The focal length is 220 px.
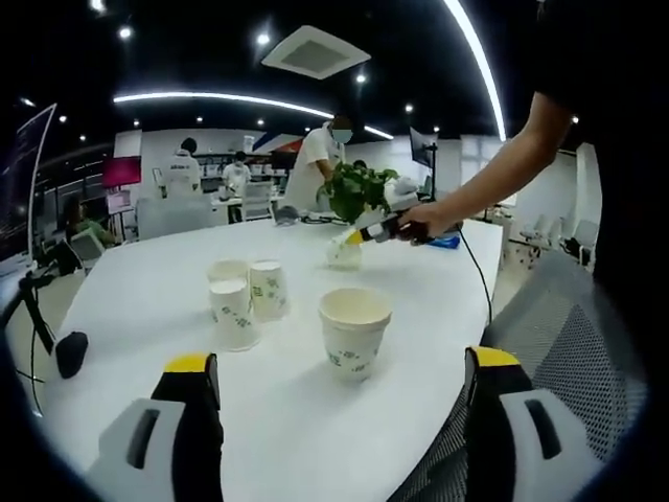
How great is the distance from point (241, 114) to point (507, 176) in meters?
5.68

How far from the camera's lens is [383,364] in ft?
0.82

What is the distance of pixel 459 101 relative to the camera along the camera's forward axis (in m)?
3.27

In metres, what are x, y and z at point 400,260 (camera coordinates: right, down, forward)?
(0.180, 0.033, 0.628)

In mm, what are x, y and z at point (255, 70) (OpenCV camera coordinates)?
(-1333, -2852, 2467)

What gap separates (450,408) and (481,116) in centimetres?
562.2

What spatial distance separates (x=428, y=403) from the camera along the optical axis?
0.18 m

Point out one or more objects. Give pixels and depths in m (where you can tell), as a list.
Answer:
- mesh chair [585,366]
- white round table [136,303]
- upright paper cup [355,329]: 0.187 m

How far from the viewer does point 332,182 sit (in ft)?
2.84

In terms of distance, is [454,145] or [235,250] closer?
[235,250]

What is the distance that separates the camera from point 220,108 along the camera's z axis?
3630 millimetres

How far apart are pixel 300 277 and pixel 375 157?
643.7 cm

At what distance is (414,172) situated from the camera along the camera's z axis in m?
5.48

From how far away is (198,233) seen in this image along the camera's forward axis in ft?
2.98

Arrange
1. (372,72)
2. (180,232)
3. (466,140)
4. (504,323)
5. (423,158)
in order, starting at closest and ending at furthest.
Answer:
(504,323) → (180,232) → (423,158) → (372,72) → (466,140)

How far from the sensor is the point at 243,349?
0.842 ft

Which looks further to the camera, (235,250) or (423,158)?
(423,158)
